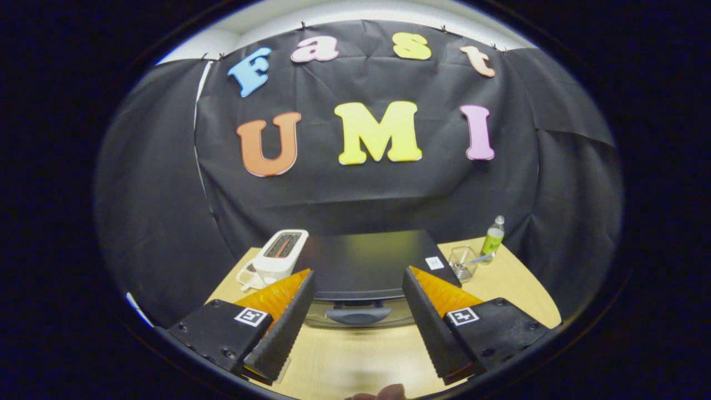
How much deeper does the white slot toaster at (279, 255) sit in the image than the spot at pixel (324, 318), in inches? ~5.6 inches.
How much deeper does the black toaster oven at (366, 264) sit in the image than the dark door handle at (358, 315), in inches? ~4.7 inches.
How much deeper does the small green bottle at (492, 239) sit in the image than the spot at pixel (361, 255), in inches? ~2.9 inches.
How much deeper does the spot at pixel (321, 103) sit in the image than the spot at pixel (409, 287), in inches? ~20.8 inches.
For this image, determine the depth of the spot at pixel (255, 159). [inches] ~27.2 inches.
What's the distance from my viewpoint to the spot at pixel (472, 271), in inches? ~17.2 inches.
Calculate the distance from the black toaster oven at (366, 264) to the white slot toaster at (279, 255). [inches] ~9.5 inches.
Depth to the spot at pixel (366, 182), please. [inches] ~28.9 inches.
